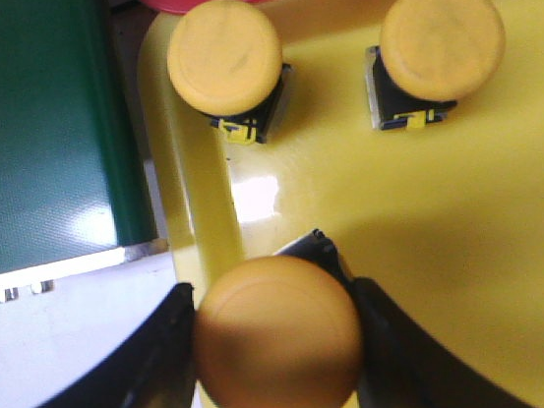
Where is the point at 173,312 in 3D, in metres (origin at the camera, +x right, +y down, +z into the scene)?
(-0.019, 0.021, 0.097)

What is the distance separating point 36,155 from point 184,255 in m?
0.068

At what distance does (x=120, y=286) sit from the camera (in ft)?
0.774

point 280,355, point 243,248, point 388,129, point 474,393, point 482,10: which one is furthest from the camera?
point 243,248

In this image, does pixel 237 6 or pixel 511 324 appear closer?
pixel 237 6

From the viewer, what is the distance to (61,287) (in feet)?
0.782

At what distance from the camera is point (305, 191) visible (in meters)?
0.227

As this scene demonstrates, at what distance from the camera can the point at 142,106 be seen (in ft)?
0.676

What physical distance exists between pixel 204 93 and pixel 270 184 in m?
0.079

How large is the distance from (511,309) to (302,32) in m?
0.156

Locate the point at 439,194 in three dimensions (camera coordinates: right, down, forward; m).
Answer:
(0.076, -0.005, 0.221)

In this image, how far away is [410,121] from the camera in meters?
0.190

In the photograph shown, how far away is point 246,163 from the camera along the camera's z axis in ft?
0.753

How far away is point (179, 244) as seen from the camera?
20.3 cm

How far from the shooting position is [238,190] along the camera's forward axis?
0.754 feet

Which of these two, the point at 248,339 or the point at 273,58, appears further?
the point at 273,58

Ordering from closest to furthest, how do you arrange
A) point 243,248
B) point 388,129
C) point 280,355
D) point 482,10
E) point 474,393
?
point 474,393 → point 280,355 → point 482,10 → point 388,129 → point 243,248

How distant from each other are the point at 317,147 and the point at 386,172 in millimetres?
34

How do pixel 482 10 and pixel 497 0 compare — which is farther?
pixel 497 0

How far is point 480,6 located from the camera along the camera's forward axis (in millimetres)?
149

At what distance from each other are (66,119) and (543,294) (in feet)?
0.684

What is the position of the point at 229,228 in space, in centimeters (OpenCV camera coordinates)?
(-2.0, 1.1, 22.6)

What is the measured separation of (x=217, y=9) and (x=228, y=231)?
0.103 meters
